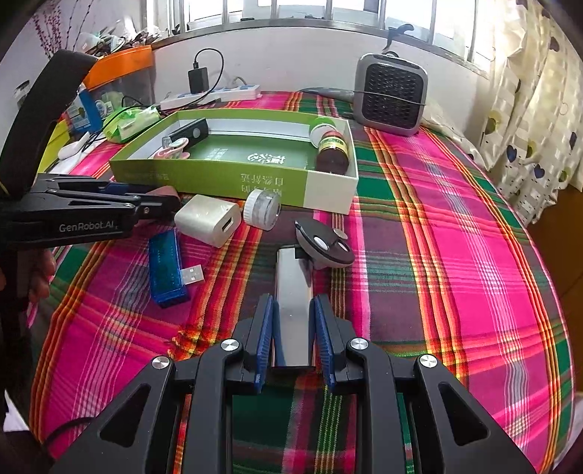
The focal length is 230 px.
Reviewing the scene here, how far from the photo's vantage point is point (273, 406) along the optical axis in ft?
0.285

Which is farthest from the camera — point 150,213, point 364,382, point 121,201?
point 150,213

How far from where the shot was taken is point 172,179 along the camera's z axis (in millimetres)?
175

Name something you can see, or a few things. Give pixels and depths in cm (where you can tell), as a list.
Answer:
- blue USB stick (166, 269): 12.5 cm
- curtain (535, 123)
- green box (203, 175): 16.8 cm

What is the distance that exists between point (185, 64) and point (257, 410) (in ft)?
2.508

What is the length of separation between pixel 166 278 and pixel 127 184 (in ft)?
0.340

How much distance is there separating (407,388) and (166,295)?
0.126m

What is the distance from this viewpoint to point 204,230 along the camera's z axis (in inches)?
5.62

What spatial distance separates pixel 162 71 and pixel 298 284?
2.513 ft

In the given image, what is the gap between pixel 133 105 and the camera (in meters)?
0.468

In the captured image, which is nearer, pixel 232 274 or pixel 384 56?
pixel 232 274

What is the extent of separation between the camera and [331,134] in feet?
0.721

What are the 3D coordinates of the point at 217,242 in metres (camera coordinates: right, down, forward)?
(-0.050, 0.003, 0.148)

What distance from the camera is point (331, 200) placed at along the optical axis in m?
0.171

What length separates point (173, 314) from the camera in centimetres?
11.7

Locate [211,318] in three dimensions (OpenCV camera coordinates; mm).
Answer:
(-45, 46, 118)

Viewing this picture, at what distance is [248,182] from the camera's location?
0.168m

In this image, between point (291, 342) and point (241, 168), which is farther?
point (241, 168)
